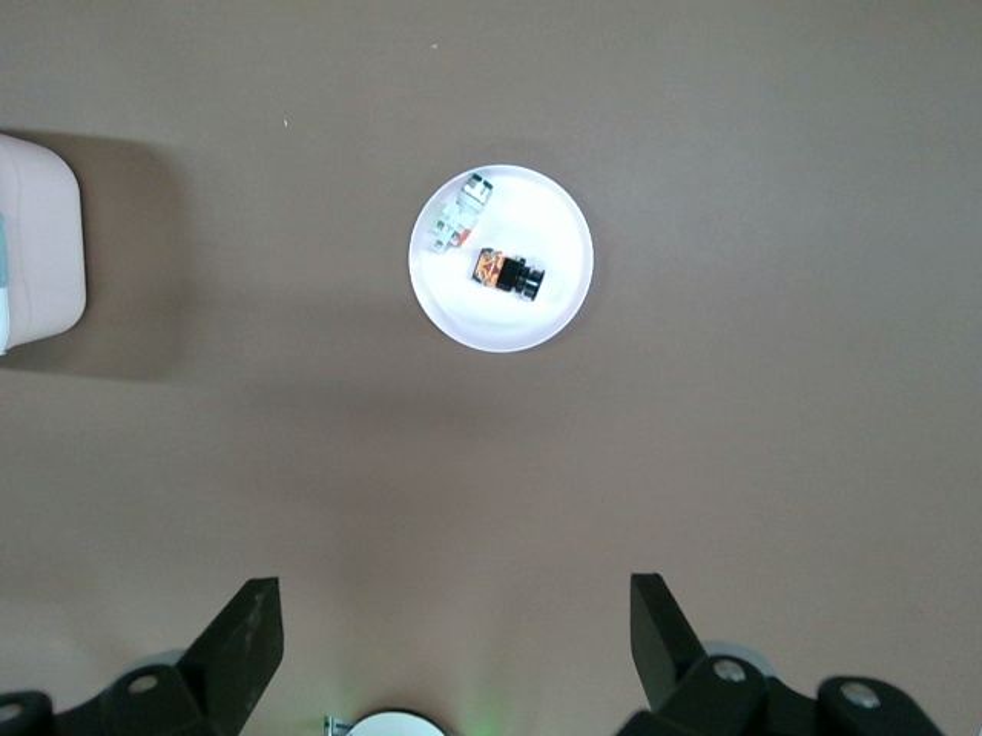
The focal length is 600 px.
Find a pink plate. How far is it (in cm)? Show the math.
Position in the image: (563, 305)
Edges: (500, 164), (500, 351)
Apparent size = 351 - 164 = 187 px
Real size ≈ 18.5 cm
Distance from the camera = focal length * real size / apparent size = 600 * 18.5 / 187 = 59.4 cm
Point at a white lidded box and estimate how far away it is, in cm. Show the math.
Position in the image: (39, 253)
Edges: (43, 147), (43, 338)
Apparent size = 338 - 147 = 191 px
Real size ≈ 18.6 cm
Distance from the camera = focal length * real size / apparent size = 600 * 18.6 / 191 = 58.4 cm
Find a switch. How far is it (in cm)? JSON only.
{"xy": [508, 275], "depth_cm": 58.4}
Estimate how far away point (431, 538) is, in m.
0.68
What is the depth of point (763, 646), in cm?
67.5
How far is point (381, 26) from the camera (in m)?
0.57
